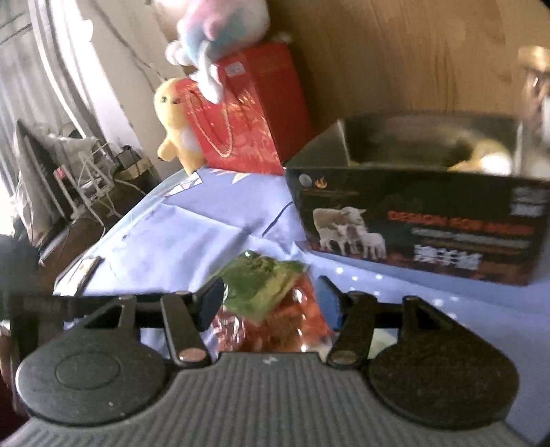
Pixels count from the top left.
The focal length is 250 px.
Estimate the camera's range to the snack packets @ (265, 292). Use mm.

approximately 200 millimeters

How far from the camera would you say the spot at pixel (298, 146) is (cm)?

approximately 38.8 centimeters

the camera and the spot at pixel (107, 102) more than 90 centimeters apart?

no

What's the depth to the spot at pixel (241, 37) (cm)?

approximately 28.7 centimeters

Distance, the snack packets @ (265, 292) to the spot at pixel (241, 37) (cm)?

approximately 32.4 centimeters

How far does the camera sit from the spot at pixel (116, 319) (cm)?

approximately 7.1 centimeters

